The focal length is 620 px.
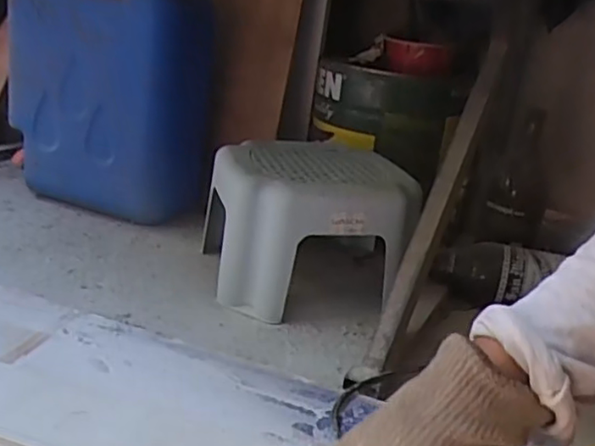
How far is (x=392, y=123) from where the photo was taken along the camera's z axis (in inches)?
38.61

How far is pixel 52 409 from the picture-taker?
560 mm

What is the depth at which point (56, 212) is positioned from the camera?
41.34 inches

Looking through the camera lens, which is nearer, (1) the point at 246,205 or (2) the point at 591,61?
(1) the point at 246,205

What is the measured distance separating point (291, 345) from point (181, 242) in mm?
329

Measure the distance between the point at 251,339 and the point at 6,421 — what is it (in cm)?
29.3

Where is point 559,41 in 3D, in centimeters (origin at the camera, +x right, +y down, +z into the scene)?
(42.0, -29.0, 100.0)

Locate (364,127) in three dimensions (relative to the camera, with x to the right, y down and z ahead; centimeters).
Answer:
(11.2, -16.0, 105.0)

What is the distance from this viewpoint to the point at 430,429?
29.5cm

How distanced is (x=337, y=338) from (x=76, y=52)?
0.630 m

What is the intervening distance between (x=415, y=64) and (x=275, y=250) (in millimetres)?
467

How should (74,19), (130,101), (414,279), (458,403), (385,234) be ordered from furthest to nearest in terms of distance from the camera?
(130,101) → (74,19) → (385,234) → (414,279) → (458,403)

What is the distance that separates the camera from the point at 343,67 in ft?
3.413

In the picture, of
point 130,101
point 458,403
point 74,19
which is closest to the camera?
point 458,403

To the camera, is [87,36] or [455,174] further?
[87,36]

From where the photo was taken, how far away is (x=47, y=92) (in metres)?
1.020

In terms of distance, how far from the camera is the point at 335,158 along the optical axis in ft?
3.108

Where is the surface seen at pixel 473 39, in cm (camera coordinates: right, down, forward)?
(31.6, -33.0, 112.2)

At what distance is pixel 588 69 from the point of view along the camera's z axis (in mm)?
1018

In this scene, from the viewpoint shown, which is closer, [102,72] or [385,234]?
[385,234]

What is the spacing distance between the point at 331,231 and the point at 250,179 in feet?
0.397

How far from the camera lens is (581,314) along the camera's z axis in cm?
30.5

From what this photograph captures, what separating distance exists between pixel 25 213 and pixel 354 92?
1.911 feet
